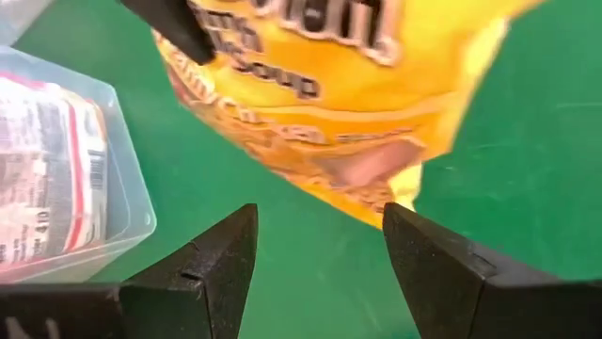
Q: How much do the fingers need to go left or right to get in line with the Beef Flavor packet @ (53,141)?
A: left: 17.5 centimetres
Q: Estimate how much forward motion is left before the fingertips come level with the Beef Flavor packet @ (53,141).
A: 10.0 centimetres
